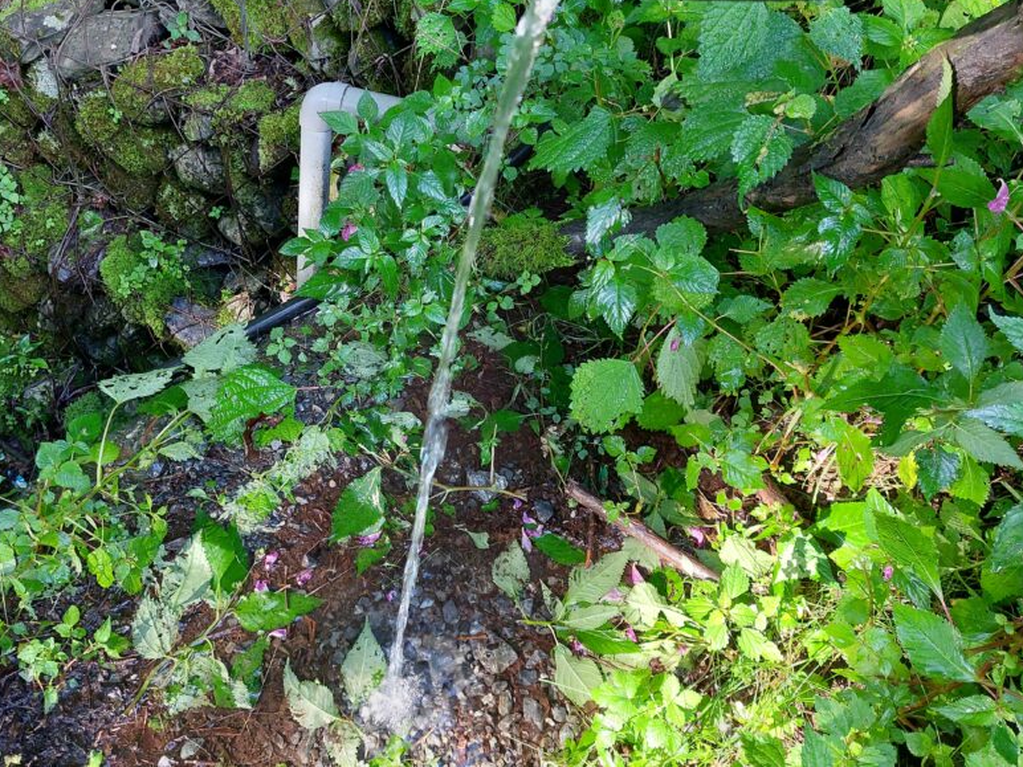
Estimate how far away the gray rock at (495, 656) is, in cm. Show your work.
Opposite edges: (473, 656), (517, 656)
Actual size ~ 10.5 cm
Size in the image = 517 - 473 = 44 px
Focal length ~ 830 px
Depth = focal length * actual size / size in the image = 830 * 10.5 / 44 = 198.1 cm
